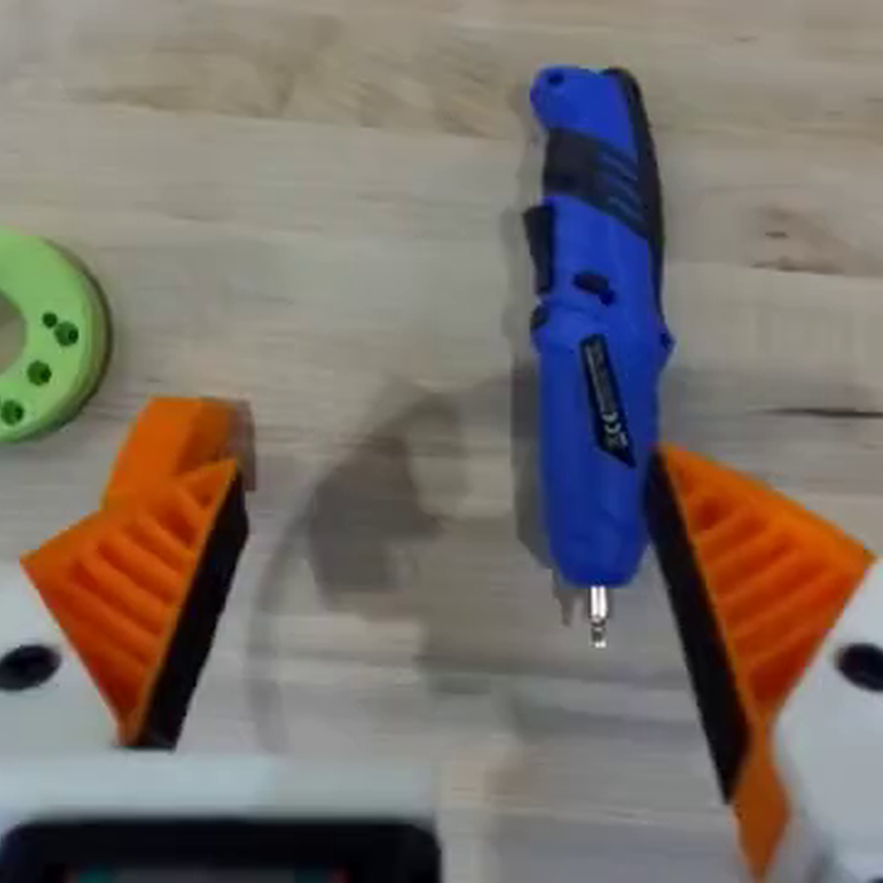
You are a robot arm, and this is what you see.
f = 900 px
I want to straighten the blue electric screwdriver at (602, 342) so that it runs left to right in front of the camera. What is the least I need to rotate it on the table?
Approx. 87 deg
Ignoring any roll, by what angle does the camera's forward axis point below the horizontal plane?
Approx. 89 deg
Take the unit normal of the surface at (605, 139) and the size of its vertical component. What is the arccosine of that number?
Approx. 3 deg
